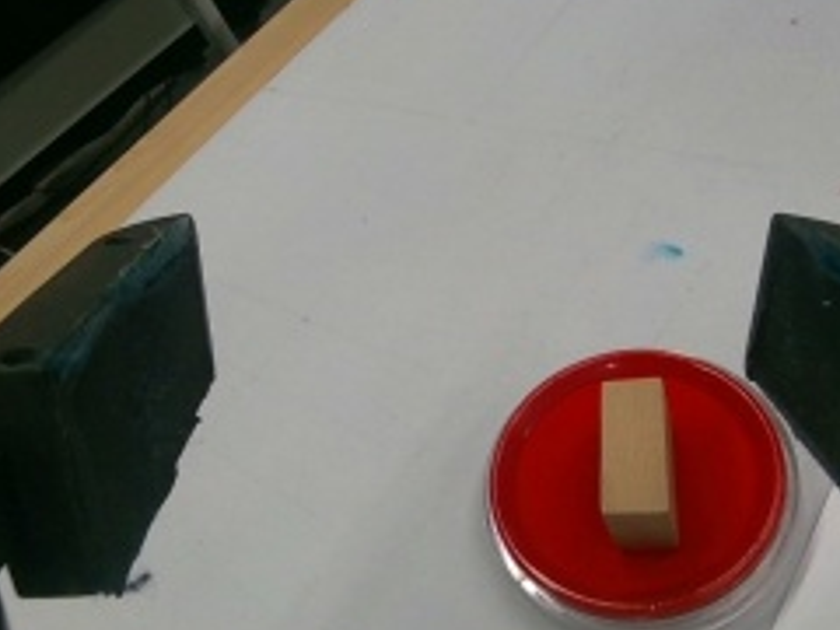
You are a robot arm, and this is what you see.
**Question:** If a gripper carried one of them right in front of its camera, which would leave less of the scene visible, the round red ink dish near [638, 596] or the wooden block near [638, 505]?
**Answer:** the round red ink dish

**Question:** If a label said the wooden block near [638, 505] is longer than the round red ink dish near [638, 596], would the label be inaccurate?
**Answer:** yes

